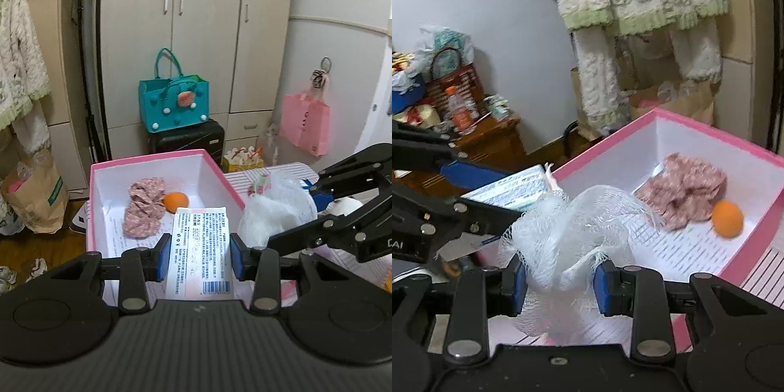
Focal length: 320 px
Looking through the camera, the surface at [608, 265] is about 0.121 meters away.
The depth of the surface at [651, 61] is 1.325 meters.
Measured point to point, the surface at [426, 45] and the surface at [442, 288] are 1.219 meters apart.
The distance of the surface at [608, 265] from the surface at [731, 113] is about 1.296 meters.
The distance from the camera to the surface at [442, 288] comes out to 0.090 meters.
